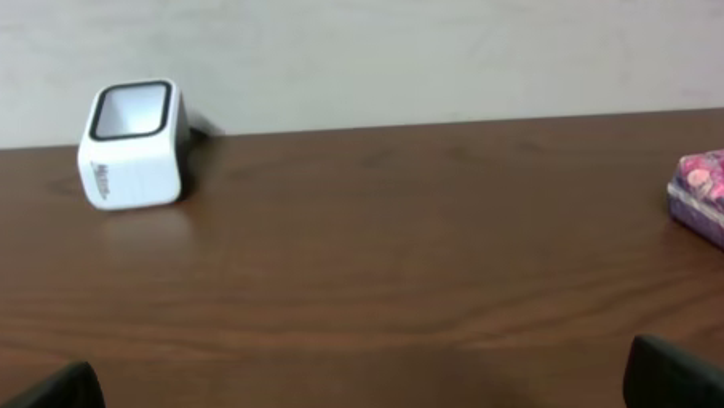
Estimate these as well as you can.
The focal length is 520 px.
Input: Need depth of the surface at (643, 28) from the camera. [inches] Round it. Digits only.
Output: 22
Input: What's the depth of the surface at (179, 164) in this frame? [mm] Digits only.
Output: 484
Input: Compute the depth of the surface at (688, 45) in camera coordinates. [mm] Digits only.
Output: 564
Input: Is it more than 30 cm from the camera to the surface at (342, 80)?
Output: Yes
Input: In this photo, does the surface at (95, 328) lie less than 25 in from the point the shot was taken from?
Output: Yes
